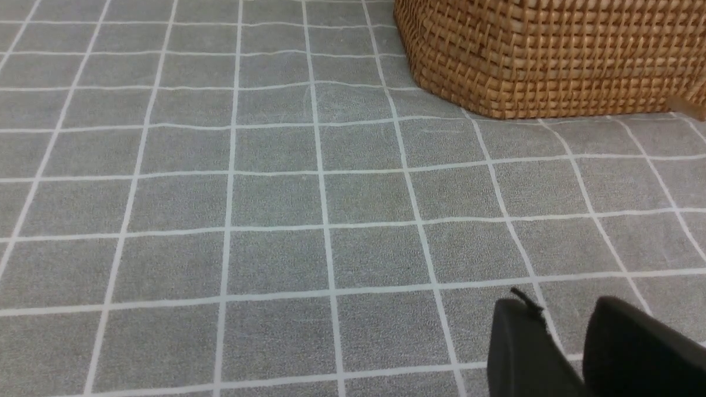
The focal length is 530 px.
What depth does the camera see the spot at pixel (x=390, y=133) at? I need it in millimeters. 328 millimeters
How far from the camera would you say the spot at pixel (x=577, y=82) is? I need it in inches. 13.0 inches
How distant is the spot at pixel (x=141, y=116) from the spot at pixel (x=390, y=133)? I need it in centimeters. 15.2 centimeters
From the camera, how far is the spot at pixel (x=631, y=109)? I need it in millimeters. 352 millimeters
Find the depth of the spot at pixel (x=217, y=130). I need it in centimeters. 31.7 centimeters
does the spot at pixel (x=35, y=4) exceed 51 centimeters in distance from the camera No
